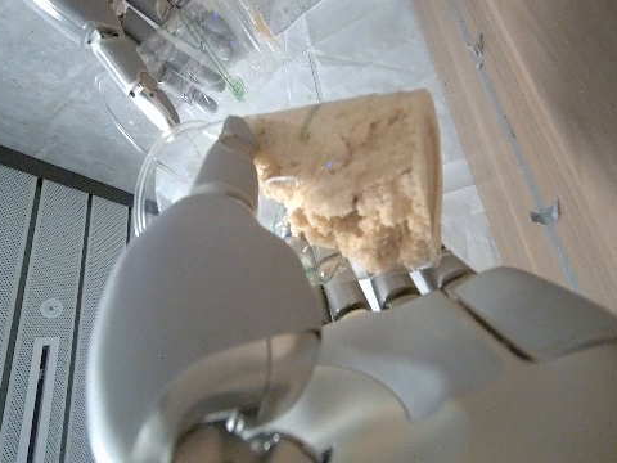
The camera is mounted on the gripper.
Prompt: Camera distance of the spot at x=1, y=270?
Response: It's roughly 105 cm from the lens.

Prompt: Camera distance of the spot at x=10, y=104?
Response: It's roughly 101 cm from the lens.

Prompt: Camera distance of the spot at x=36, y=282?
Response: It's roughly 112 cm from the lens.

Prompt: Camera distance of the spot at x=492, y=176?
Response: It's roughly 39 cm from the lens.

